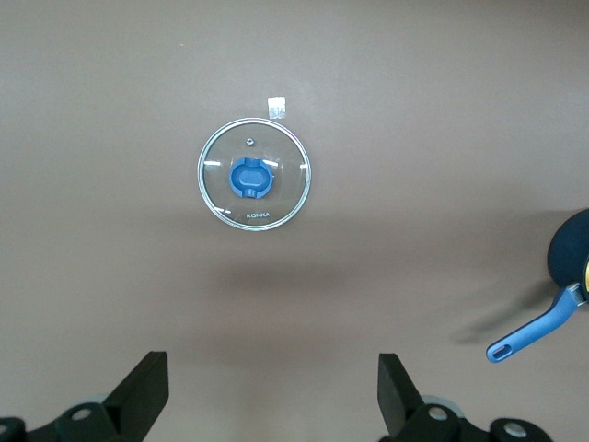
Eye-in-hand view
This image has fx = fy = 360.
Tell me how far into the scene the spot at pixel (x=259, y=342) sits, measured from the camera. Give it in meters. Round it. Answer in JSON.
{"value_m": 0.61}

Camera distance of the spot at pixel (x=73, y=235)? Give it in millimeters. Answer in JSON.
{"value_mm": 560}

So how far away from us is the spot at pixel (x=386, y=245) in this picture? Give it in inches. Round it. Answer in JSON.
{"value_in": 23}

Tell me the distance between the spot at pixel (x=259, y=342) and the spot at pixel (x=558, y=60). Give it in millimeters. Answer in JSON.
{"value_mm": 642}

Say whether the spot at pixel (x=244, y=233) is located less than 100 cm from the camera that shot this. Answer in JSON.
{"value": true}

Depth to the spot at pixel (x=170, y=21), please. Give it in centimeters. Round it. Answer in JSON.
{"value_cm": 50}

